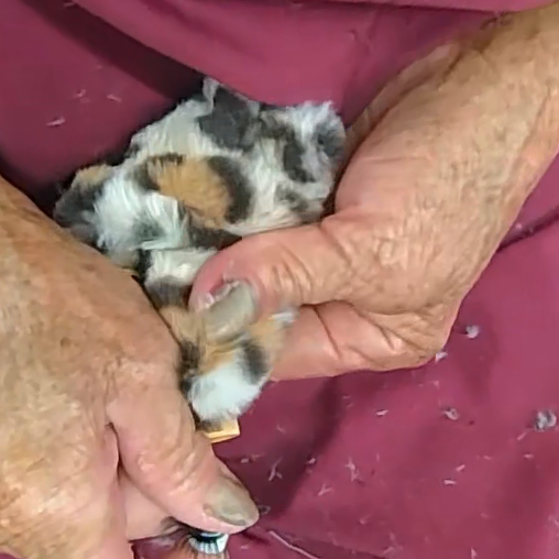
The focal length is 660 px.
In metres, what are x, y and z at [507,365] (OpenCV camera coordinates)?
(0.092, 0.036, 0.267)

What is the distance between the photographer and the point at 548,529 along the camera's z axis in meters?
0.239

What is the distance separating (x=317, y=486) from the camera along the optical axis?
0.820 ft

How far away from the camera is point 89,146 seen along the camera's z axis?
193mm

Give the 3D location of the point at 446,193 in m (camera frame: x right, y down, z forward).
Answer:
(0.041, -0.020, 0.168)

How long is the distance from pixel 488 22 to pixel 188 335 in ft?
0.373

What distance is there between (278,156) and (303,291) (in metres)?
0.034

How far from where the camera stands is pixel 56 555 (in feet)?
0.467

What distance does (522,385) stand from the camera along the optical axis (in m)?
0.268

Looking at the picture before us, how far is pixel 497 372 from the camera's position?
267mm

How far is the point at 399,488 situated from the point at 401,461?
11 mm

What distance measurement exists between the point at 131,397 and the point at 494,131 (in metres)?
0.110

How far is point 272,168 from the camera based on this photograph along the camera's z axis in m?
0.175

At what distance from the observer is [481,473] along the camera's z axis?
254 mm

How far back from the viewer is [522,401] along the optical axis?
268 mm

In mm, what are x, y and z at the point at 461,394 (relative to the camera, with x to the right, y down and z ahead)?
(74, 48, 268)
